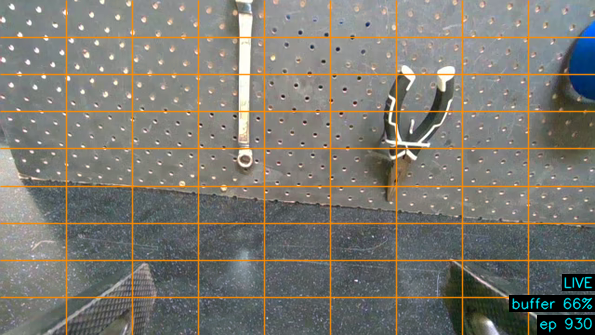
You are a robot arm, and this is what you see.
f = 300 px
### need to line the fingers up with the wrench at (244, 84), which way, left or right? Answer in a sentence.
With respect to the fingers, the wrench at (244, 84) is located on the left.

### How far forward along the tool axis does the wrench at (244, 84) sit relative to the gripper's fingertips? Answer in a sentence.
In the pointing direction, the distance still to close between the jaws and the wrench at (244, 84) is 243 millimetres.

